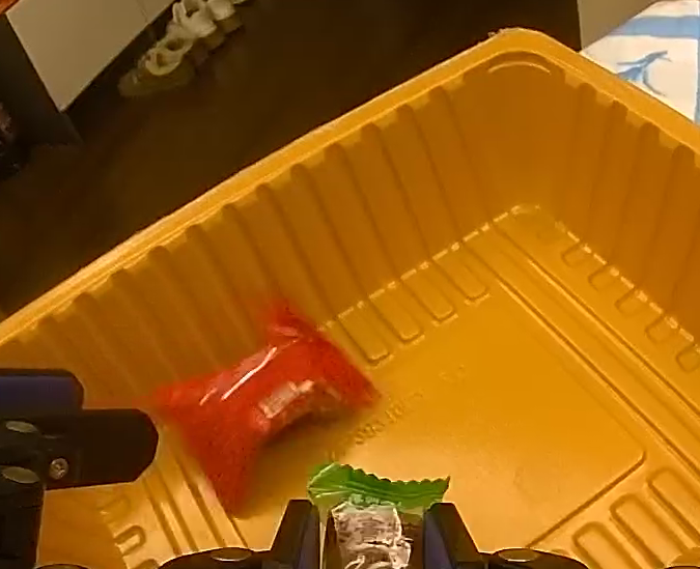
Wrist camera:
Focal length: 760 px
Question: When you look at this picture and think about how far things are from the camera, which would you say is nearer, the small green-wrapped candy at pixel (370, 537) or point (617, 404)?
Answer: the small green-wrapped candy at pixel (370, 537)

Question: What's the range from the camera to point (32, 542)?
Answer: about 12.7 centimeters

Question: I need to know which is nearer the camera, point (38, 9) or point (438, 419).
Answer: point (438, 419)

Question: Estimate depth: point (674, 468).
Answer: about 23.2 centimeters

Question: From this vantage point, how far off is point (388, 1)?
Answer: about 206.2 centimeters

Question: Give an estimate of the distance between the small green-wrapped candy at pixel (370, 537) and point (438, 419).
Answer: about 13.9 centimeters

